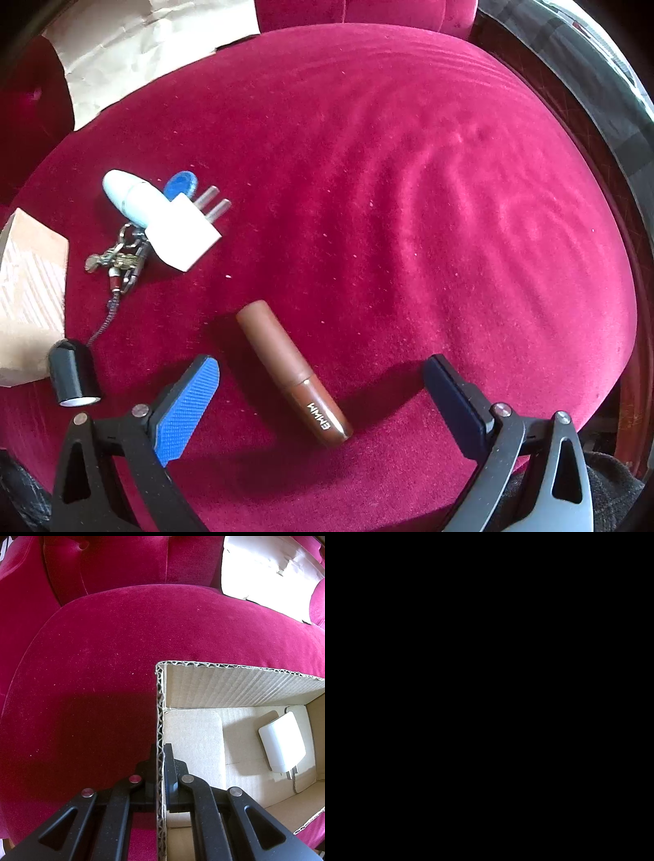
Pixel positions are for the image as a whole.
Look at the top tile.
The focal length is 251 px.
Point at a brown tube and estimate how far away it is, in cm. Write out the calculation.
Position in the image: (293, 375)
Edge pixels: (276, 387), (308, 363)
Size in the image = √((308 − 276)² + (387 − 363)²) = 40 px
Actual size ≈ 1.7 cm
Depth = focal length × actual size / size in the image = 251 × 1.7 / 40 = 10.7 cm
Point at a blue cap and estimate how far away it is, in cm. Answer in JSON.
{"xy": [180, 184], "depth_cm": 13.2}
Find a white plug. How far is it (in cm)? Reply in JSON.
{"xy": [184, 238], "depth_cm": 10.5}
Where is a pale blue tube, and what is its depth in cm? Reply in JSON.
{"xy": [131, 199], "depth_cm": 11.1}
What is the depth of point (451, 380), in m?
0.08
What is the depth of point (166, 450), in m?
0.05
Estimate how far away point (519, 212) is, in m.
0.14
